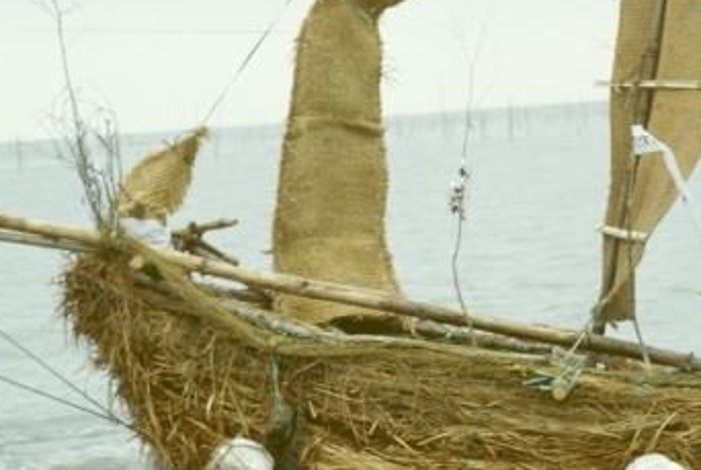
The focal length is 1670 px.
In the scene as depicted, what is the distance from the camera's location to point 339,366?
32.3 ft

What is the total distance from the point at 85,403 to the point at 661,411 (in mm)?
8335

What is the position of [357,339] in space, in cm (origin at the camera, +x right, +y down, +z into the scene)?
(4, 62, 982)

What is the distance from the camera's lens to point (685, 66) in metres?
10.9

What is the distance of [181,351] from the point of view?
10.1 metres

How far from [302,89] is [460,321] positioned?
2096 mm

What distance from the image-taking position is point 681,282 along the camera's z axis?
87.6 ft

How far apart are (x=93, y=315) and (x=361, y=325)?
1.79 meters

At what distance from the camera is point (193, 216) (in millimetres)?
61409

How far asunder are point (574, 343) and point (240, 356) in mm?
1994

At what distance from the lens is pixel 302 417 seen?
992 cm

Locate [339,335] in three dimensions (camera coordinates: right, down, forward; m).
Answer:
(-0.07, 0.60, 9.93)

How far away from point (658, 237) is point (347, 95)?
2697 centimetres

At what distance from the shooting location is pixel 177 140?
1095cm

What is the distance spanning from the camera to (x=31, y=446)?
14197 mm

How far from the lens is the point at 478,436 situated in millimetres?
9750

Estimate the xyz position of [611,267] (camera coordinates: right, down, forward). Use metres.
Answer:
(1.75, 0.22, 11.08)

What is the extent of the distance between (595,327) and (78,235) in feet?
11.1
